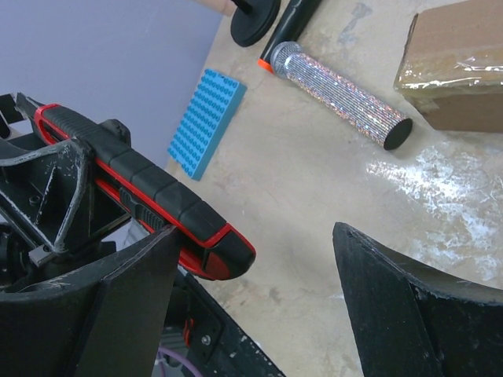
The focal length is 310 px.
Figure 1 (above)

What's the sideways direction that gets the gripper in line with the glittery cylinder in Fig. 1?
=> right
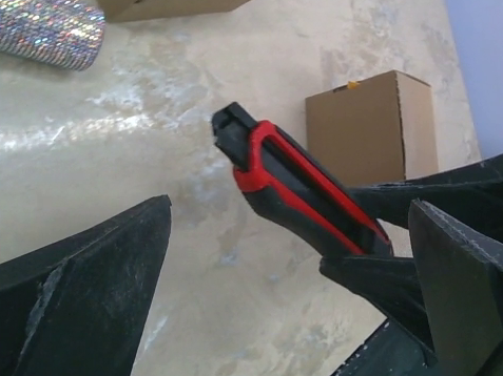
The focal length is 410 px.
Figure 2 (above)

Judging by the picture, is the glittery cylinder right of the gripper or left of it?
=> left
